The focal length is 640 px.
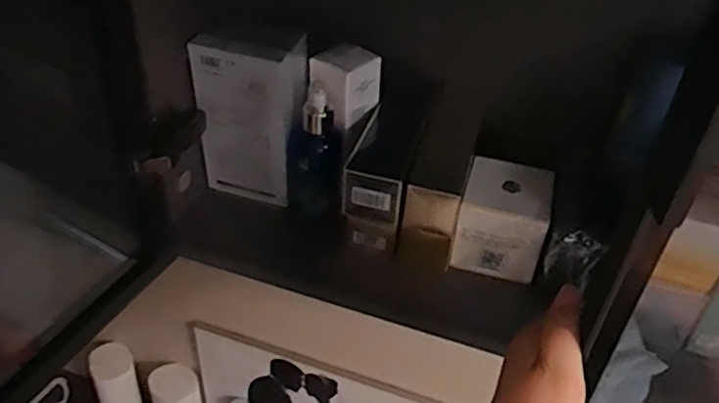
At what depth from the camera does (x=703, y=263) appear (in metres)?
0.485

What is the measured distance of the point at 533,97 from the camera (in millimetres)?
614

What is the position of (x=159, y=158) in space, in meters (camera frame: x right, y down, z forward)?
(-0.169, -0.036, 0.537)

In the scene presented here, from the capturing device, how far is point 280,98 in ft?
1.910

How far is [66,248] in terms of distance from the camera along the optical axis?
129.8 cm

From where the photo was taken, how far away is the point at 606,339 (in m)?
0.366

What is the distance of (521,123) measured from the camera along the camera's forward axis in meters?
0.622

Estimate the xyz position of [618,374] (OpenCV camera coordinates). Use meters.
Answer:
(0.163, 0.108, 0.399)

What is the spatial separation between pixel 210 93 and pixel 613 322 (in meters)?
0.409

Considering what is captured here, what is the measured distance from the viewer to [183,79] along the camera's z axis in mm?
587

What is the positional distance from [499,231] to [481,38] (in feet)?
0.715

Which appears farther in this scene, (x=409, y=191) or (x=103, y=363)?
(x=103, y=363)

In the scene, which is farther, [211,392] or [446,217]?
[211,392]

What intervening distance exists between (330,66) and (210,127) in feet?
0.444

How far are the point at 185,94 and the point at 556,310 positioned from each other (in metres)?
0.392

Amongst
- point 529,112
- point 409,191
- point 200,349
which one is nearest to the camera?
point 409,191

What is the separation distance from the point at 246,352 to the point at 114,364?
0.314m

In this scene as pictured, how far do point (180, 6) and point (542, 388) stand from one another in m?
0.406

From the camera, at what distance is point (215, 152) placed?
25.20 inches

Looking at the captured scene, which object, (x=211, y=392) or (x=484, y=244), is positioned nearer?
(x=484, y=244)

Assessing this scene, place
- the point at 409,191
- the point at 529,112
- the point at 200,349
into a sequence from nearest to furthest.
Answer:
the point at 409,191 → the point at 529,112 → the point at 200,349

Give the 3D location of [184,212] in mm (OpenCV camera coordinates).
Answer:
(-181, 12, 659)

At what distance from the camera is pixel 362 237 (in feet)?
1.953
